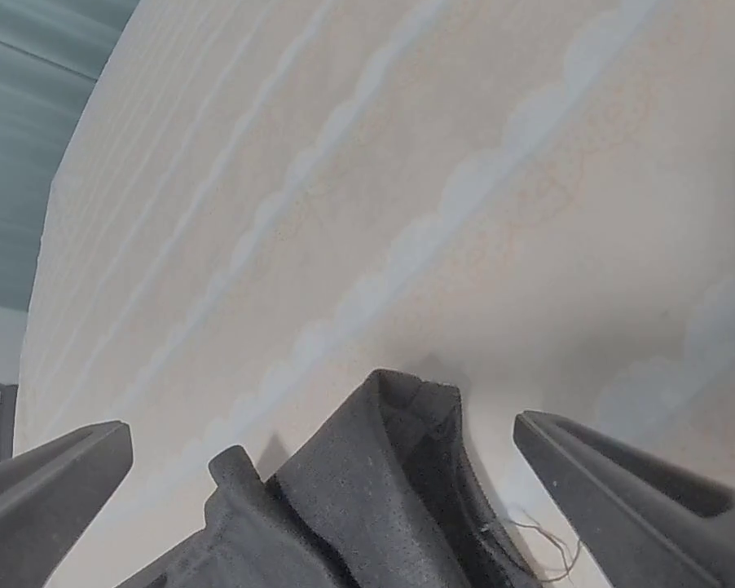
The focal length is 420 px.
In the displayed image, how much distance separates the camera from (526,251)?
11.8 cm

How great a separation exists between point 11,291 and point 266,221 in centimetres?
269.5

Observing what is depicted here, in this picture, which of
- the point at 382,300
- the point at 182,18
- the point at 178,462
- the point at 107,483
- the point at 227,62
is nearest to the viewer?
the point at 107,483

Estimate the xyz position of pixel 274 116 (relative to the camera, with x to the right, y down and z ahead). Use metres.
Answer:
(-0.051, -0.099, 0.218)

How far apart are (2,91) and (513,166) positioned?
180.5cm

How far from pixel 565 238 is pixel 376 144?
86 millimetres

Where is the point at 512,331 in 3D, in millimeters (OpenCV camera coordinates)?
(41, 11, 118)

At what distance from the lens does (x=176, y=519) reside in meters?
0.22

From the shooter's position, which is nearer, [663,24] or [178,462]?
[663,24]

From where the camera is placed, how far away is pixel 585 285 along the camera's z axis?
0.11 m

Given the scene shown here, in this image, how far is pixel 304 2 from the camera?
220 mm

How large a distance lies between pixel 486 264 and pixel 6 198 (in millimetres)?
2164

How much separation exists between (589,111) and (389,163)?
0.244ft

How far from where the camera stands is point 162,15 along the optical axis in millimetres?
545

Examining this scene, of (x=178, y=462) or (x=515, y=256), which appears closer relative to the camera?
(x=515, y=256)

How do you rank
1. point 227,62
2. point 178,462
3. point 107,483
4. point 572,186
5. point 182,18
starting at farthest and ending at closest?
point 182,18, point 227,62, point 178,462, point 572,186, point 107,483

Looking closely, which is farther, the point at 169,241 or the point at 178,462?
the point at 169,241

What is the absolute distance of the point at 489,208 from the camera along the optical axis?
0.13m

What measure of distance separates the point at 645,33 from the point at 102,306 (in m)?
0.48

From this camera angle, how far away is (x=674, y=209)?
9.2 centimetres

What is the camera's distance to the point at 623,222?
0.10 meters

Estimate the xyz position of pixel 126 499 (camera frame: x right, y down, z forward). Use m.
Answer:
(-0.172, 0.160, 0.274)

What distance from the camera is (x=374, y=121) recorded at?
16.5cm
